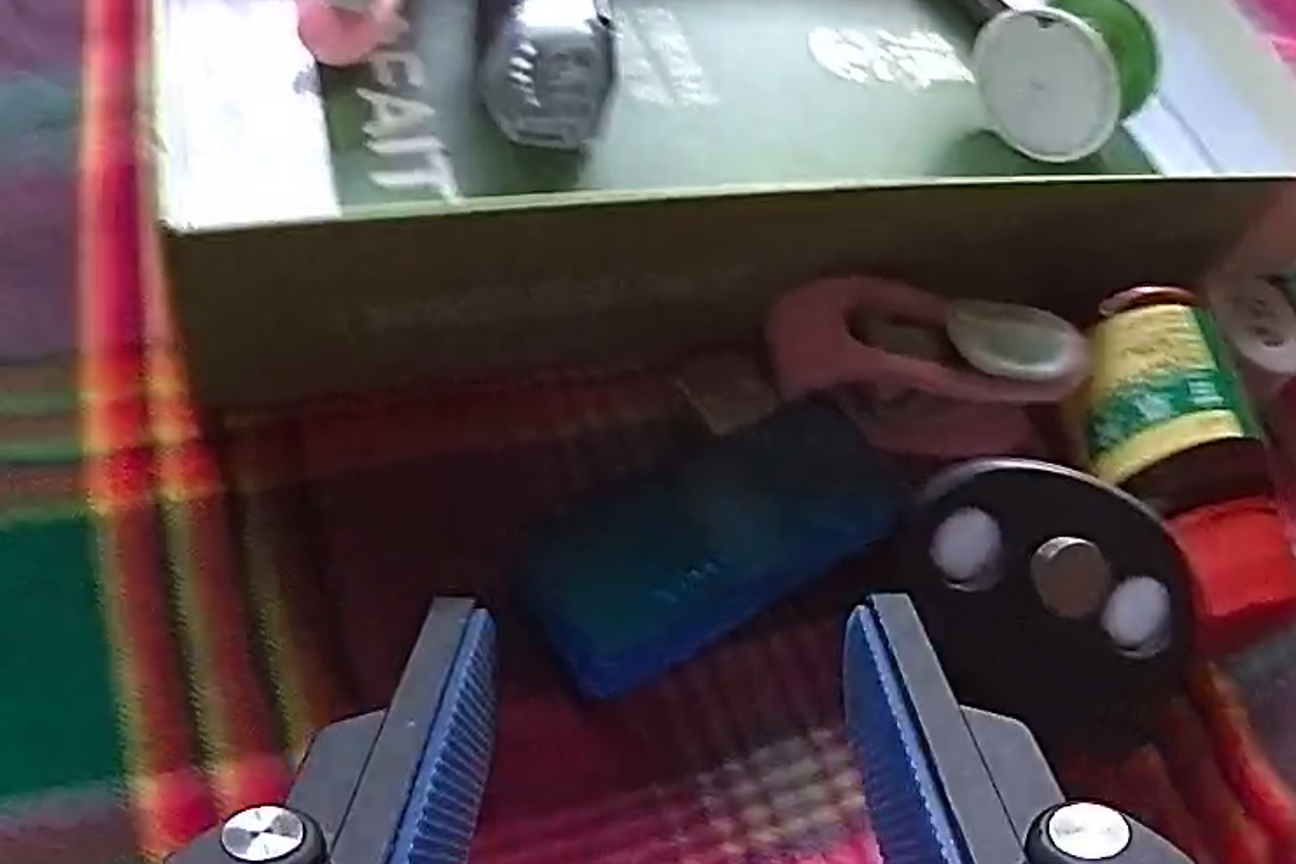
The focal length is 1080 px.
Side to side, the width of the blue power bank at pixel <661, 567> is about 2 cm.
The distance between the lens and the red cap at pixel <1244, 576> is 14 cm.
